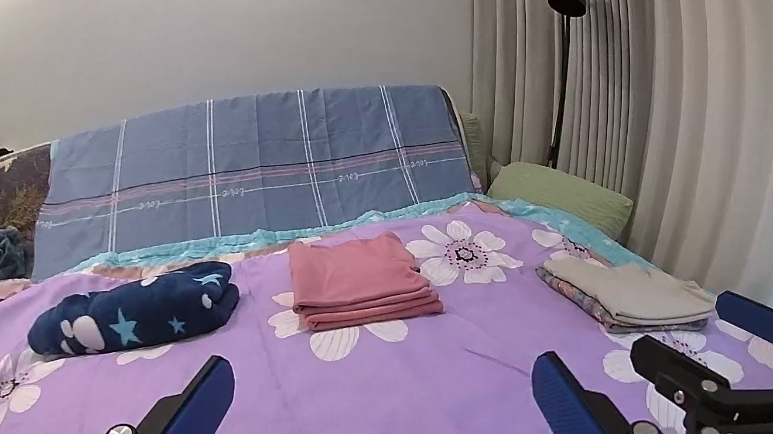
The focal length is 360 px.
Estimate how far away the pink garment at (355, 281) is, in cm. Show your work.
Physical span ≈ 18.6 cm
Endpoints: (293, 288), (420, 274)
Span in pixels = √((420 - 293)² + (288 - 274)²) = 128 px
Depth = focal length · physical span / span in pixels = 360 · 18.6 / 128 = 52.3 cm
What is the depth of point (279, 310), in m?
0.502
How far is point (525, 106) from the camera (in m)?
1.292
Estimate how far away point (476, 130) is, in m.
1.400
